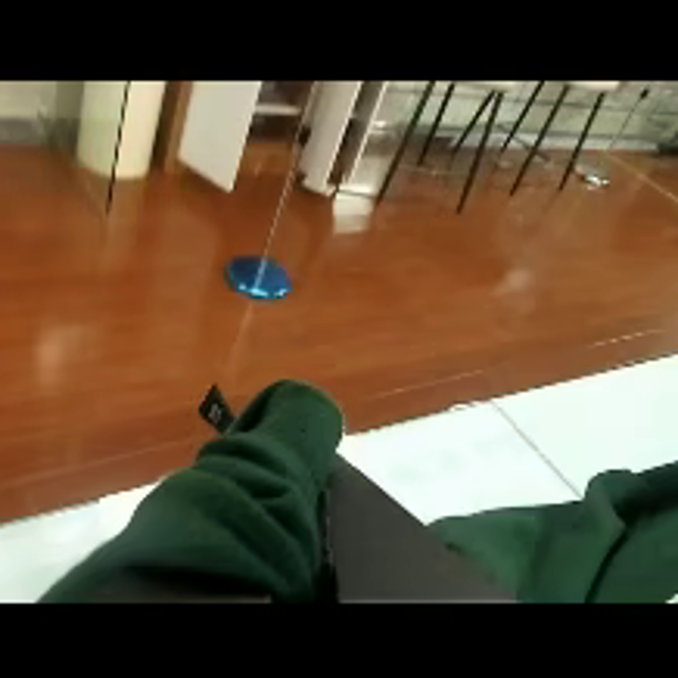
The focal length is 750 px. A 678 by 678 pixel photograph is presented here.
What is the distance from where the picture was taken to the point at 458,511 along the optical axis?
0.927 metres

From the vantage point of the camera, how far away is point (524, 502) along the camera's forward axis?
981mm

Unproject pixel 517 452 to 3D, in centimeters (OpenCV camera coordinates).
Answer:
(25.1, 16.0, 105.5)

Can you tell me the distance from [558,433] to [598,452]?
65mm

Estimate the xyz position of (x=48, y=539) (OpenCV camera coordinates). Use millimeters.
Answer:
(-284, 196, 716)

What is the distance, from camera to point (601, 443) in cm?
115.6

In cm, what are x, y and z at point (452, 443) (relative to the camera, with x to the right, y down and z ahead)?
(15.5, 14.3, 102.5)

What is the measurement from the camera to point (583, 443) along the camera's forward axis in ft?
3.743

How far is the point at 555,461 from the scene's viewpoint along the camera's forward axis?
1085mm

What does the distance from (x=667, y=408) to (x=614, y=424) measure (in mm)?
153

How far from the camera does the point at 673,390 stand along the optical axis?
53.30 inches

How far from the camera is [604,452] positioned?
113.9 centimetres

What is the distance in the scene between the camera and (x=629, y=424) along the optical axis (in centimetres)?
122.0

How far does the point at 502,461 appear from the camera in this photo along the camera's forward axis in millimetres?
1028
